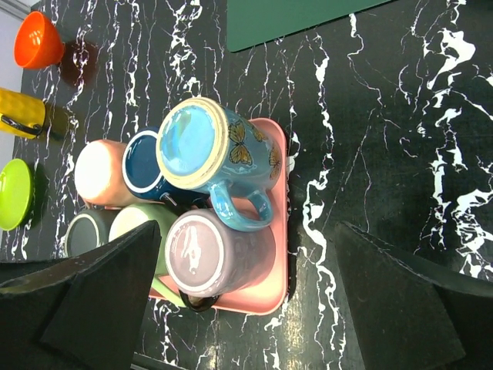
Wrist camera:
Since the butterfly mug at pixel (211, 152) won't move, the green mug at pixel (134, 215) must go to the right in the image to meet it.
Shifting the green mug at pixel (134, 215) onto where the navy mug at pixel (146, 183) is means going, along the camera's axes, 1.3 cm to the right, 3.5 cm up and 0.2 cm forward.
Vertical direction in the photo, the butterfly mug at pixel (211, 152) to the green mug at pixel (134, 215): down.
